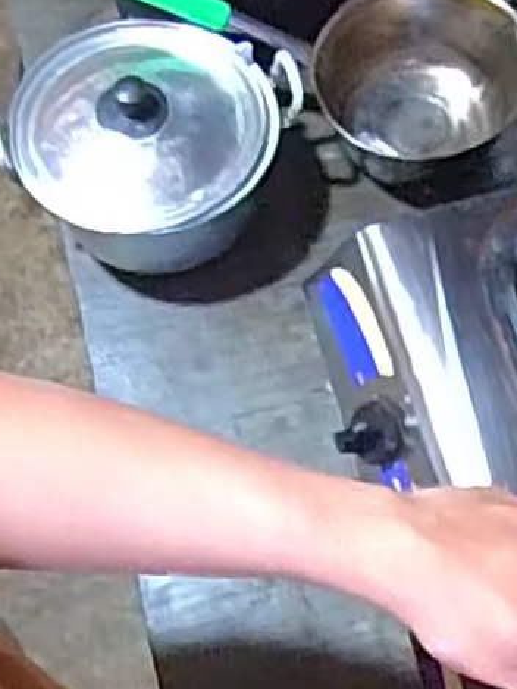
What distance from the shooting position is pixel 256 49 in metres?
0.816

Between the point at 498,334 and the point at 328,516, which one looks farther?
the point at 498,334

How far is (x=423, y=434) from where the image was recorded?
728 millimetres

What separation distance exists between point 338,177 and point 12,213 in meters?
0.874

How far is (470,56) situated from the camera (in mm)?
910

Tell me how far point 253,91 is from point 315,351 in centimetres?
21.4

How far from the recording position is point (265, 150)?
0.798m

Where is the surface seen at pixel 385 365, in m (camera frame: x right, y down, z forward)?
(0.089, 0.013, 0.737)

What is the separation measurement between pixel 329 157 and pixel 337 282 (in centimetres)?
17.7

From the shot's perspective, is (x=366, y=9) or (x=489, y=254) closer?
(x=489, y=254)

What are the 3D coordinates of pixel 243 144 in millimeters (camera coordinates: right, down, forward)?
(-12, -155, 788)

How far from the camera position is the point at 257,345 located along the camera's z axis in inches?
32.86

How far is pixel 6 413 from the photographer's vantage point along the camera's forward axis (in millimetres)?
428

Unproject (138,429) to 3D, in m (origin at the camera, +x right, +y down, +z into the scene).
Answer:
(-0.052, 0.036, 0.446)

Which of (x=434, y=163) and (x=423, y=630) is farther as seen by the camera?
(x=434, y=163)

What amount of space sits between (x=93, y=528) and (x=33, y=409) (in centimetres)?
5.5

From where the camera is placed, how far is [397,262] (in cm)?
76.3

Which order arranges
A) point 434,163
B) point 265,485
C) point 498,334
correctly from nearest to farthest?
point 265,485
point 498,334
point 434,163

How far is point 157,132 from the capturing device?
2.508ft

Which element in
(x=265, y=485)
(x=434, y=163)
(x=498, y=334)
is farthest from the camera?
(x=434, y=163)

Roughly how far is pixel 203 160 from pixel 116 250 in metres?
0.122

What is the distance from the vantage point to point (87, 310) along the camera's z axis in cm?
85.4

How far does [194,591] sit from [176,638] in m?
0.034
